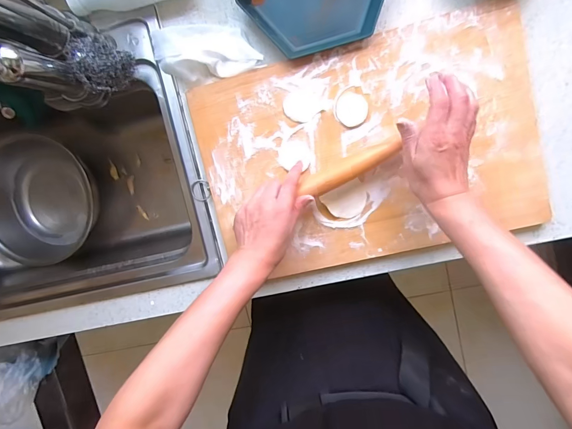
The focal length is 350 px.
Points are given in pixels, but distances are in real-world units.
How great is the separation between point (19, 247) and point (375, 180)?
777 mm

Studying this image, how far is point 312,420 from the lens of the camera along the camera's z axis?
31.8cm

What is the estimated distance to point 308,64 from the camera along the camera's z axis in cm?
49.9

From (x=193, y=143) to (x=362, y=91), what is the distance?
26.5 cm

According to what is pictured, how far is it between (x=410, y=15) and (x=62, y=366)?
173.8cm

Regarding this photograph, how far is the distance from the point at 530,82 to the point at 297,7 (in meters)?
0.337

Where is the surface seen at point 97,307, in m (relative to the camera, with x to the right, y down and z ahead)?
(-0.331, 0.163, 0.580)

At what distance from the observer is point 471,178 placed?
0.515m

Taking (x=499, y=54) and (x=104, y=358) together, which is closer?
(x=499, y=54)

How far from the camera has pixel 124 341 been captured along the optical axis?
4.293 ft

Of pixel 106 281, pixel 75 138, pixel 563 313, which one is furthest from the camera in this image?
pixel 75 138

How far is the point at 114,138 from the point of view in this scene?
76.7 cm

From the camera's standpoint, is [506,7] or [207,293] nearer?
[207,293]

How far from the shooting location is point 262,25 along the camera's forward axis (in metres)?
0.493

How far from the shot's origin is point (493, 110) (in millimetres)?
501

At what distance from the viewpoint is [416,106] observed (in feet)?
1.641

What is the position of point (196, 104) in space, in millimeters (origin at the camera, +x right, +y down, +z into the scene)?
(-135, -165, 509)

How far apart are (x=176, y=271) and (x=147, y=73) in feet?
1.056

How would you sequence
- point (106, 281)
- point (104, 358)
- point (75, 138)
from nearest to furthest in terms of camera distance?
point (106, 281)
point (75, 138)
point (104, 358)

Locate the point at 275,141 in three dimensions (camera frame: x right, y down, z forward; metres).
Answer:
(-0.016, -0.108, 0.513)

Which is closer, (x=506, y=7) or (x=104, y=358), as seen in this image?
(x=506, y=7)

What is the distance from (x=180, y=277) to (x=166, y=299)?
4.9 cm

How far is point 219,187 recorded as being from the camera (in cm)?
52.8
